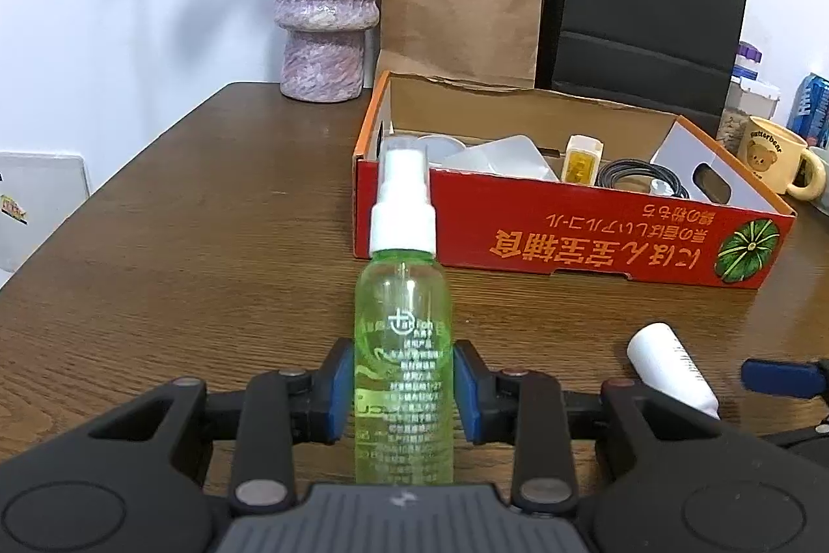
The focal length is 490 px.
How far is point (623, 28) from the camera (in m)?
0.51
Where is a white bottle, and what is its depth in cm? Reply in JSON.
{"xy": [672, 370], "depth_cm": 20.8}
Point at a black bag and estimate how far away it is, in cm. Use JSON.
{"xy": [646, 5], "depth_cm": 49.1}
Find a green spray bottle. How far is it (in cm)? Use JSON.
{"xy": [403, 350], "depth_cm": 13.2}
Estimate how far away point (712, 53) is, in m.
0.51
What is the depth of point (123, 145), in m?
0.75
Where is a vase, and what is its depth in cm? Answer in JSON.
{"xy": [327, 5], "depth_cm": 50.9}
